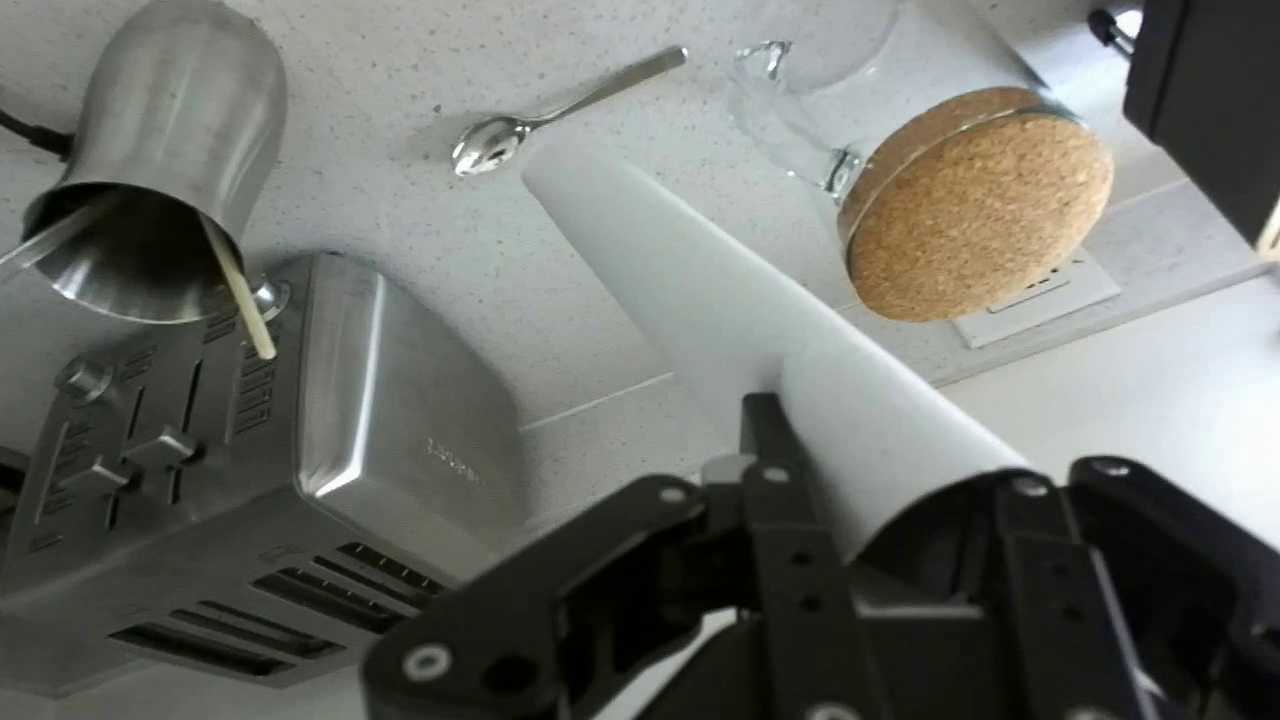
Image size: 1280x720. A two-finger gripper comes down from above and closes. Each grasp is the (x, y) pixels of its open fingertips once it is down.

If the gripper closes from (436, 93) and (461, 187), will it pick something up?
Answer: No

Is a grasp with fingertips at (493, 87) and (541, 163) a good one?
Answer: No

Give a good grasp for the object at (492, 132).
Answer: [[471, 90], [495, 185]]

